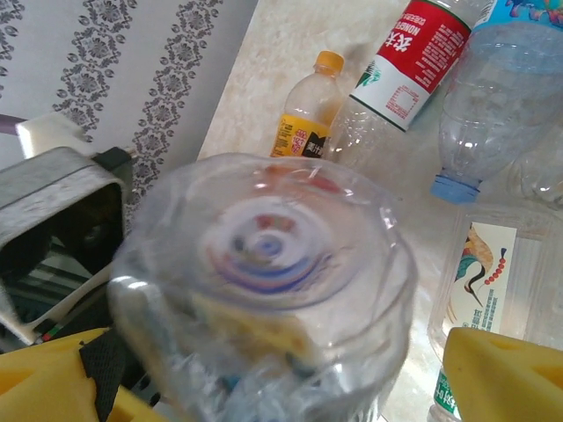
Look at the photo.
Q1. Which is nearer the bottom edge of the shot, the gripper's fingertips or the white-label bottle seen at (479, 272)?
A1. The gripper's fingertips

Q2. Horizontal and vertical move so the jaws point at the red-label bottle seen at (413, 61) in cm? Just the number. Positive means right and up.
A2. [10.6, 6.3]

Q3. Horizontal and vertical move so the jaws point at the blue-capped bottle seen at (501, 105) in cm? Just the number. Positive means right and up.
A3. [14.8, 3.8]

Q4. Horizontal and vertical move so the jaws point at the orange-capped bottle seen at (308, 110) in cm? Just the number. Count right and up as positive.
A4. [2.9, 1.2]

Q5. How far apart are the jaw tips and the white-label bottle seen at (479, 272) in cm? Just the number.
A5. 16.4

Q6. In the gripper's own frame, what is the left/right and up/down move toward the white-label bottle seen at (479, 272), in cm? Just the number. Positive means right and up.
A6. [11.9, -4.9]

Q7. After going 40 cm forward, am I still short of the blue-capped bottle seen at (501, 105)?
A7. No

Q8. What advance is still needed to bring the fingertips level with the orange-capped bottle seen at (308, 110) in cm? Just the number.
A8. 31.2

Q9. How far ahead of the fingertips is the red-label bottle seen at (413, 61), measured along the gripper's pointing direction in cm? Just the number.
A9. 23.1

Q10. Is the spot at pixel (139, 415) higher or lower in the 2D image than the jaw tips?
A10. Lower

